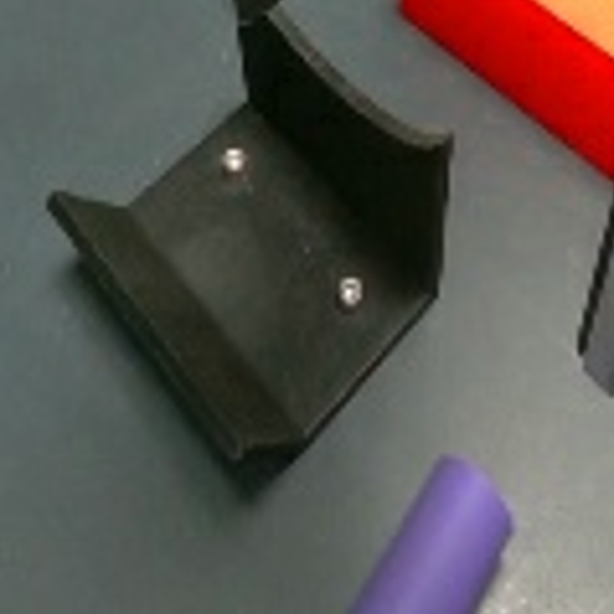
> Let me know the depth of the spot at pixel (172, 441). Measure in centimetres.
It's about 32 cm away.
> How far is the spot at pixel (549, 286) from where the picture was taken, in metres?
Depth: 0.34 m.
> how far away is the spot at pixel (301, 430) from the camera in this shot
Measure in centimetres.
Estimated at 31 cm.
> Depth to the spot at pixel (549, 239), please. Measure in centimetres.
Depth: 35 cm.
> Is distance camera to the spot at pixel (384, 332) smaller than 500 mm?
yep
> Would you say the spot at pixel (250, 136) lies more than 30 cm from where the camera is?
yep
